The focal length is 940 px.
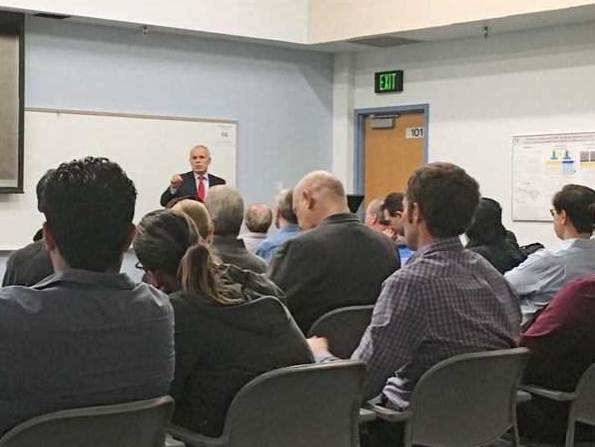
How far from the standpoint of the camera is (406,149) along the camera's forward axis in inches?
368

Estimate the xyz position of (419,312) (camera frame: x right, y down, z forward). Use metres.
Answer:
(0.34, 0.25, 2.66)

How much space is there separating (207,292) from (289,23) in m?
6.74

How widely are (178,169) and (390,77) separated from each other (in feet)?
7.78

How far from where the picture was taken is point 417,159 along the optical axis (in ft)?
30.4

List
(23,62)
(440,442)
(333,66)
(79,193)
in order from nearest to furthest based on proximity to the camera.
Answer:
(79,193), (440,442), (23,62), (333,66)

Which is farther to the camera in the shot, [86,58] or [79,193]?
[86,58]

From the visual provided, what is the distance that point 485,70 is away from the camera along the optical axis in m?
8.56

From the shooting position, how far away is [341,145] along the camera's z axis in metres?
9.65

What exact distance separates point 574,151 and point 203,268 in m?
6.21

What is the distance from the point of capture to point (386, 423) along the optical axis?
2714 mm

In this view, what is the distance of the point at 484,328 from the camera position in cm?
273

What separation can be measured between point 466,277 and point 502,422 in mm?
443

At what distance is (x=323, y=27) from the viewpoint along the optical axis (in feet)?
28.9

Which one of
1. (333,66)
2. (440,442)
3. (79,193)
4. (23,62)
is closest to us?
(79,193)

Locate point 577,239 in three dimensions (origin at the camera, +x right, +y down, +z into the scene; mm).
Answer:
(1170, 67, 3981)

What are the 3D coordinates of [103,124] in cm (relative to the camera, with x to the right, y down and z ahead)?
(-164, -84, 792)

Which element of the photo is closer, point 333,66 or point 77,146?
point 77,146

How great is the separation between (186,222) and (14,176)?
17.0 feet

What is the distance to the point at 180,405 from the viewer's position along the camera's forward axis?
2409 millimetres

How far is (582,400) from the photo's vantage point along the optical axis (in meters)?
2.85

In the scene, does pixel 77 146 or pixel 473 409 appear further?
pixel 77 146

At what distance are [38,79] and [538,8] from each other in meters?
4.00
